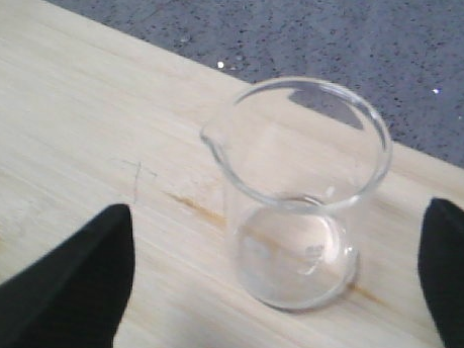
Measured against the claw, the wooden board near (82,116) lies left.
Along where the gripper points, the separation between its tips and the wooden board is 10.6 cm.
